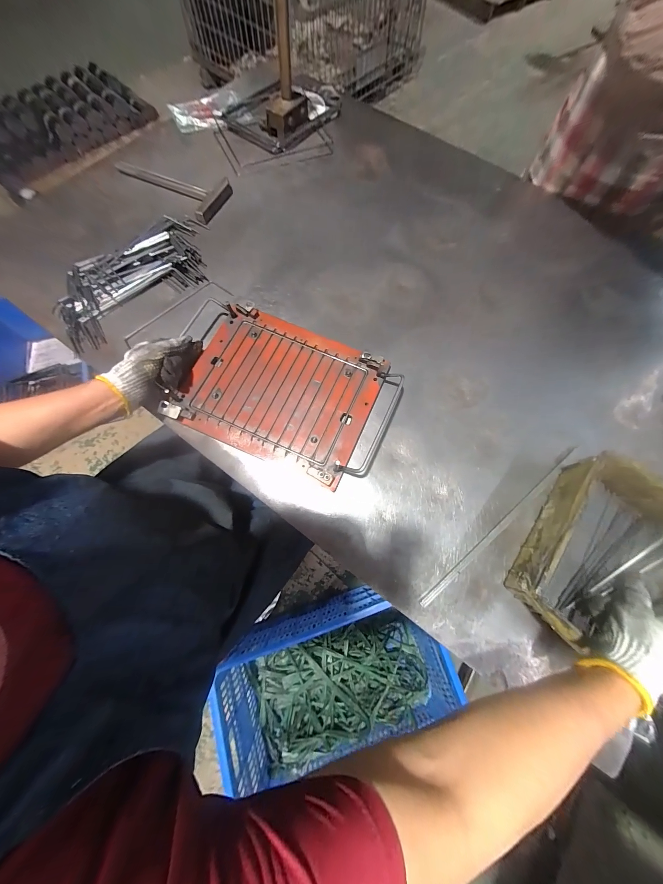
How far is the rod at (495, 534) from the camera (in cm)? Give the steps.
Edge pixels: (573, 450), (420, 606)
True span ≈ 33.0 cm
Apparent span = √((573 - 420)² + (606 - 450)²) = 219 px
Focal length ≈ 280 px
Depth = focal length · true span / apparent span = 280 · 33.0 / 219 = 42.2 cm
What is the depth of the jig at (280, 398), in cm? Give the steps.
Edge pixels: (198, 357), (383, 437)
True span ≈ 33.5 cm
Apparent span = √((383 - 198)² + (437 - 357)²) = 202 px
Depth = focal length · true span / apparent span = 280 · 33.5 / 202 = 46.4 cm
